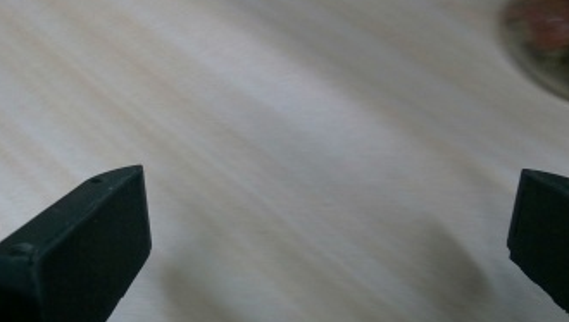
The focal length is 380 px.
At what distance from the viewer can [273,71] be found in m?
0.133

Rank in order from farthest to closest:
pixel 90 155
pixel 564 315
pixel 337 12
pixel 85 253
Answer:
pixel 337 12 > pixel 90 155 > pixel 564 315 > pixel 85 253

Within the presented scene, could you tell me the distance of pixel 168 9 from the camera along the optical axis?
0.145 metres

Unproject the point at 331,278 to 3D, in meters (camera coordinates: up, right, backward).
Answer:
(-0.033, 0.013, -0.105)

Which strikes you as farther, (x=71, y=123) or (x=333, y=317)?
(x=71, y=123)

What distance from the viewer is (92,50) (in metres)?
0.138

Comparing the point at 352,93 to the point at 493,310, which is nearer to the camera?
the point at 493,310

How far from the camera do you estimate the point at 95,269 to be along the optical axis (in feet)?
0.220

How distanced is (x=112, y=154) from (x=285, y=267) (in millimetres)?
66

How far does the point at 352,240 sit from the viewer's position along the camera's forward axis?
109mm

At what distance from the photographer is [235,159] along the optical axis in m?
0.119

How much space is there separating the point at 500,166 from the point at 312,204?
0.201 ft

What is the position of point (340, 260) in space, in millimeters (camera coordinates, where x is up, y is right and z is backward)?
(-28, 16, -106)

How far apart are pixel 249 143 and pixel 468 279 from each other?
76 mm

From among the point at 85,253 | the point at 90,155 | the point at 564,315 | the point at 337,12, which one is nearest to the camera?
the point at 85,253

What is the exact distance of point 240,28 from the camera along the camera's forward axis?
141 mm

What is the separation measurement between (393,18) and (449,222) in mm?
80

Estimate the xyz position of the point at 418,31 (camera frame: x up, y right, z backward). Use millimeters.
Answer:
(49, 50, -138)

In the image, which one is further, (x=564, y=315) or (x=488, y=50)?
(x=488, y=50)

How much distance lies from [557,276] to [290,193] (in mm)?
68

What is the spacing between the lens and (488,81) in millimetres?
129

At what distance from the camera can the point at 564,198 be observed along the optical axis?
0.232ft

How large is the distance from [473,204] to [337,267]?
0.151ft
